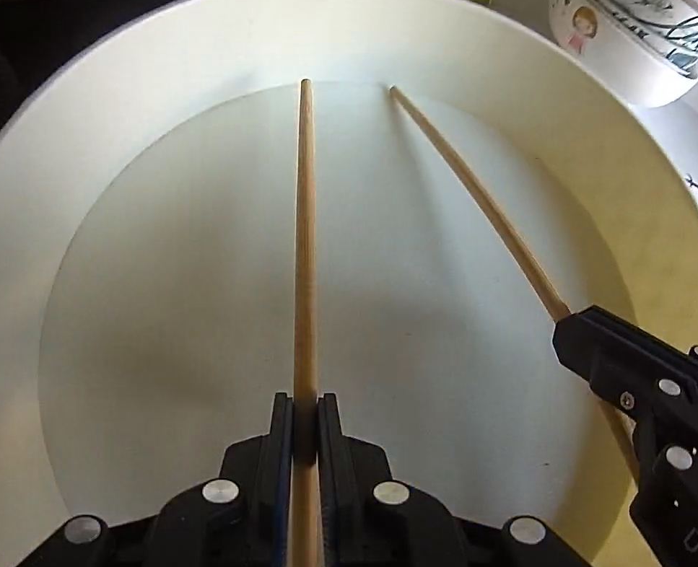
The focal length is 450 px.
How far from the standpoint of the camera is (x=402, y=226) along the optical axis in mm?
179

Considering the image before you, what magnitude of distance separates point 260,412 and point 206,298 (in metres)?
0.045

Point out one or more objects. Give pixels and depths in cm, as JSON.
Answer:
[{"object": "wooden chopstick", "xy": [307, 245], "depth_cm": 15.2}, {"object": "large white basin", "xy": [2, 216], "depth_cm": 10.6}]

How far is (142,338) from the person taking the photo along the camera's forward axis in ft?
0.465

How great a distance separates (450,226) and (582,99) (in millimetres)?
93

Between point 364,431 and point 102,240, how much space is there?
0.399 ft

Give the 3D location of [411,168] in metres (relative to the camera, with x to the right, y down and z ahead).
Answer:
(0.028, -0.051, 0.191)

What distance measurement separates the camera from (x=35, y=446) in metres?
0.114

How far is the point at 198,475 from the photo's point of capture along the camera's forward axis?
0.129 meters

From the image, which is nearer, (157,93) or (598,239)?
(157,93)

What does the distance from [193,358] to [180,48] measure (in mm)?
120

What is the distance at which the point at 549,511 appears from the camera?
146 millimetres

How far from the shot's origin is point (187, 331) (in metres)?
0.146

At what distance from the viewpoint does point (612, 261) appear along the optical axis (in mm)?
200

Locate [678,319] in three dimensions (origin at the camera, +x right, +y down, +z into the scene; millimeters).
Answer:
(156, 16, 165)

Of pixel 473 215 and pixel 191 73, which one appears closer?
pixel 191 73

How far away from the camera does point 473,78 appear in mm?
196
